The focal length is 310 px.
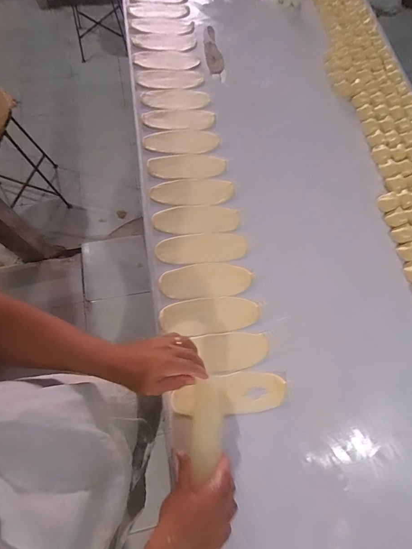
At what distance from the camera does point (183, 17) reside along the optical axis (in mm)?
969

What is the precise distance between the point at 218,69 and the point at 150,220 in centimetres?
52.9

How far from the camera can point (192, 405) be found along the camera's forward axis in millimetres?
539

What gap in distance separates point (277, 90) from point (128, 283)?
3.213ft

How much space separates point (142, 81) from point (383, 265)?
2.529ft

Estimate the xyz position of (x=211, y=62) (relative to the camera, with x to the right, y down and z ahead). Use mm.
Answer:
(16, -604, 887)

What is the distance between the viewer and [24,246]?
1315mm

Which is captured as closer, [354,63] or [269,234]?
[269,234]

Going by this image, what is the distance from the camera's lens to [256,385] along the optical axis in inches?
22.20

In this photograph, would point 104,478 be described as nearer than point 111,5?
Yes

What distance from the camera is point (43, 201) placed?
1626 mm

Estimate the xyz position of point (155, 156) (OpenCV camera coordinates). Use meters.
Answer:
(-0.125, -0.287, 0.752)

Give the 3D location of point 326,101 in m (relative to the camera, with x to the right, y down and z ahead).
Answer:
(0.317, -0.453, 0.813)

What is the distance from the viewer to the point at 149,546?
0.39 metres

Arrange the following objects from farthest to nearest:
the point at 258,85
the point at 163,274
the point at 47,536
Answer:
the point at 258,85, the point at 163,274, the point at 47,536

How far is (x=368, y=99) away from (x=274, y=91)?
260 mm

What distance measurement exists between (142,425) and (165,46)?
1.01m

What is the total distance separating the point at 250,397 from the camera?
558 millimetres

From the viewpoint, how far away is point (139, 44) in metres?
0.90

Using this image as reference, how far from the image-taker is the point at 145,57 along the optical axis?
34.63 inches

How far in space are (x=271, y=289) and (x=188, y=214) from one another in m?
0.25

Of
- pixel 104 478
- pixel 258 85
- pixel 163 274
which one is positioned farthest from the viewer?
pixel 258 85

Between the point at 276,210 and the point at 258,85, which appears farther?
the point at 258,85
